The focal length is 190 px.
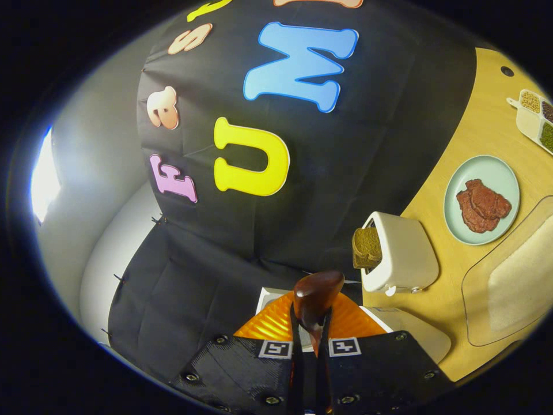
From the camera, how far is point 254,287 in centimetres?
87.6

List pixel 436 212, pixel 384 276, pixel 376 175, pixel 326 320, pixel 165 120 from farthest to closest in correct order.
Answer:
pixel 165 120, pixel 376 175, pixel 436 212, pixel 384 276, pixel 326 320

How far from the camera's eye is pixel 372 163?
1.582ft

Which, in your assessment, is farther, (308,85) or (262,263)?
(262,263)

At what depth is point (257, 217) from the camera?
0.760m

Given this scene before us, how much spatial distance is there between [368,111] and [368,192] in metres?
0.298

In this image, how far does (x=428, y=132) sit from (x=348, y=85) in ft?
0.879

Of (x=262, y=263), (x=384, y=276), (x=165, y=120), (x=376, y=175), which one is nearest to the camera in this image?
(x=384, y=276)

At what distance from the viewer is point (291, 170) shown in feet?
1.951

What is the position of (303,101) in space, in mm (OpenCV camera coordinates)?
(60, -330, 429)

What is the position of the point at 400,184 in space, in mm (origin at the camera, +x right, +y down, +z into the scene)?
(388, -86, 489)

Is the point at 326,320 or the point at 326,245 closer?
the point at 326,320

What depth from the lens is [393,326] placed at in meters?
0.211

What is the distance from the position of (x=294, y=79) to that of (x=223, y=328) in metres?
1.203

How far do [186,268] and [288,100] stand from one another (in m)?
1.101

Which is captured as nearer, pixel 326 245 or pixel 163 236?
pixel 326 245

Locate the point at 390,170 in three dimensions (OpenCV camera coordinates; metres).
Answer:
(0.339, -0.132, 0.473)

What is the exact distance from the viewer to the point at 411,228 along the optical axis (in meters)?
0.358

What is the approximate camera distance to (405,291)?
0.297m

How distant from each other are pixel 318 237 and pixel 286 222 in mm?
151

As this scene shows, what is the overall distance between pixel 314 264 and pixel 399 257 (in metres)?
0.568

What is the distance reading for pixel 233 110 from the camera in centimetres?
50.8

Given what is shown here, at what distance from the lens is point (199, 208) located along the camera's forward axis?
84.4 cm
